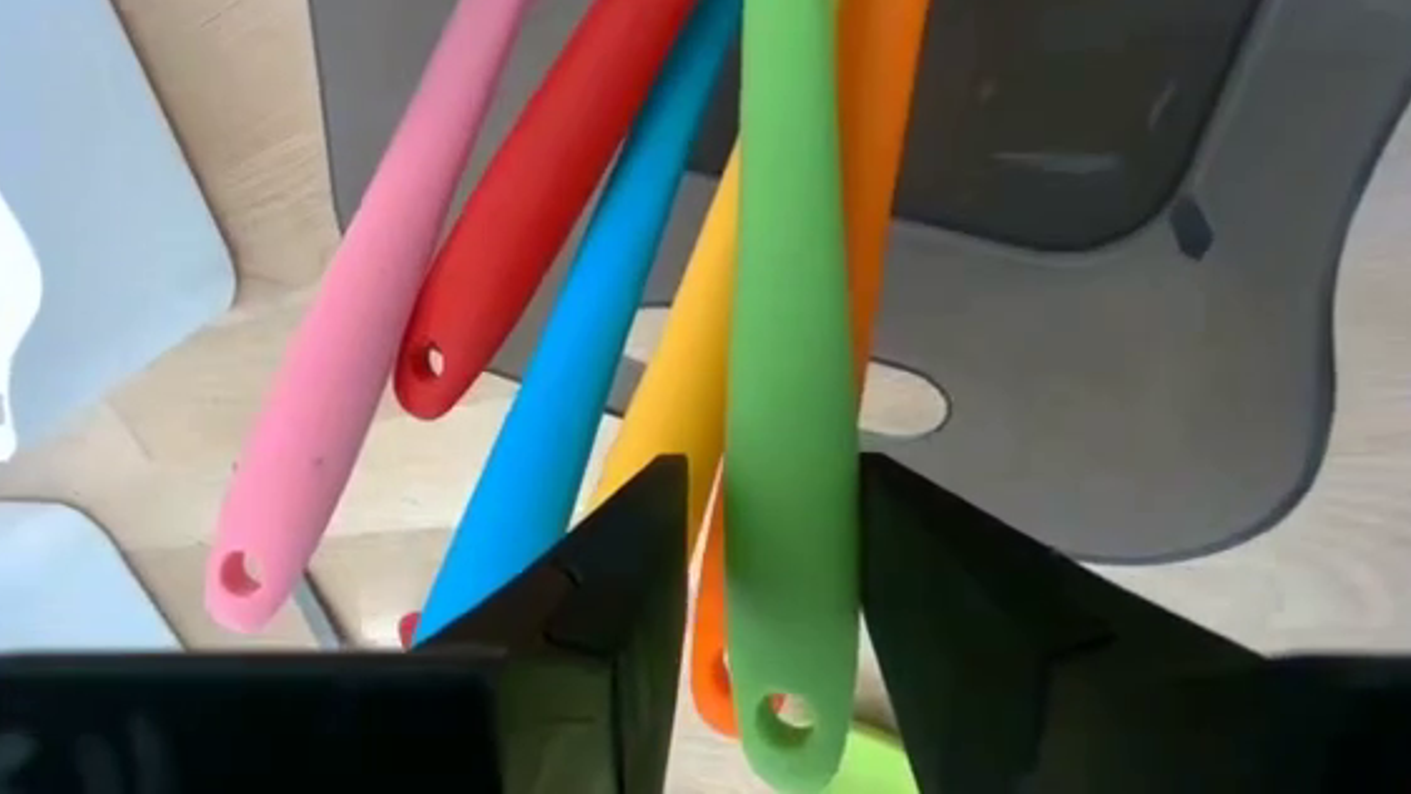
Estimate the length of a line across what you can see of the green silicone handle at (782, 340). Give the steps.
Physical size ≈ 1.4 cm
Edges: (731, 340), (849, 340)
Size in the image = 849 − 731 = 118 px
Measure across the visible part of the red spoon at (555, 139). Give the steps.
Physical size ≈ 1.5 cm
Edges: (518, 118), (603, 167)
Size in the image = √((603 − 518)² + (167 − 118)²) = 98 px
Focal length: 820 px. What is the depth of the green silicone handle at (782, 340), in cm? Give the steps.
Depth = focal length × physical size ÷ size in the image = 820 × 1.4 ÷ 118 = 9.7 cm
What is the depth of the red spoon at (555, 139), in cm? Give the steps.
Depth = focal length × physical size ÷ size in the image = 820 × 1.5 ÷ 98 = 12.6 cm
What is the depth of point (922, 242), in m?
0.180
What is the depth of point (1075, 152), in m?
0.159
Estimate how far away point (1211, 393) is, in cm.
17.0
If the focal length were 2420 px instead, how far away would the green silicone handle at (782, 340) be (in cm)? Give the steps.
Depth = focal length × physical size ÷ size in the image = 2420 × 1.4 ÷ 118 = 28.7 cm
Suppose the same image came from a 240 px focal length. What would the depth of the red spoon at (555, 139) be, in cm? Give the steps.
Depth = focal length × physical size ÷ size in the image = 240 × 1.5 ÷ 98 = 3.7 cm
